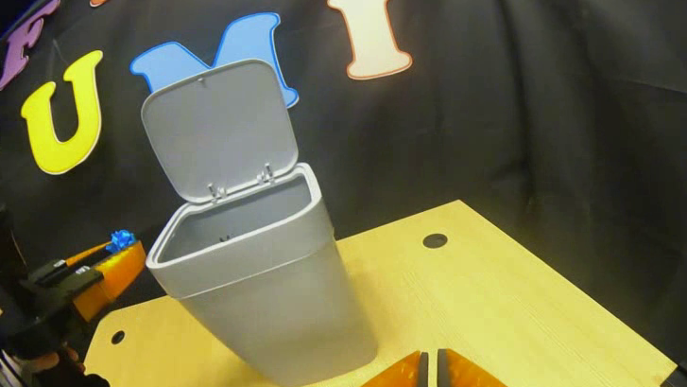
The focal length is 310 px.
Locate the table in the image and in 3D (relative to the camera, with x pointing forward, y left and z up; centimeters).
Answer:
[513,304], at (41.0, -27.5, -20.9)

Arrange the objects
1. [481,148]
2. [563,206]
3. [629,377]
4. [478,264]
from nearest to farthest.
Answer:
1. [629,377]
2. [478,264]
3. [563,206]
4. [481,148]

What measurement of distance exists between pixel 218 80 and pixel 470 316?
0.57m

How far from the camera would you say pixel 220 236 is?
463 millimetres

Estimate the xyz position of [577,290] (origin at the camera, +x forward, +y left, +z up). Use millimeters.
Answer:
(377, -396, -188)

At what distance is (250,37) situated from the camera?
612 millimetres

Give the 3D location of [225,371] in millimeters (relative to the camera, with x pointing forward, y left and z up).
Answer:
(434, 249, -343)

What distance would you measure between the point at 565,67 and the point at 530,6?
0.761 ft

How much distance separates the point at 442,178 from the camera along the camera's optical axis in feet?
2.72

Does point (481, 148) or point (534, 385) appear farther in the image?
point (481, 148)

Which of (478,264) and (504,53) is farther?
(504,53)

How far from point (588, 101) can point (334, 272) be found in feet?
2.29

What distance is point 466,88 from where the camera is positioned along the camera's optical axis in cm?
73.7

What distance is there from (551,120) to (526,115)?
0.09 metres

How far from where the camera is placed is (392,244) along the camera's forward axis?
68.9 cm

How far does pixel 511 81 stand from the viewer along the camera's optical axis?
2.299 ft

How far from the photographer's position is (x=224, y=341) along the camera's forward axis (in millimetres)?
313

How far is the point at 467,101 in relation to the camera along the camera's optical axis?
0.75 m
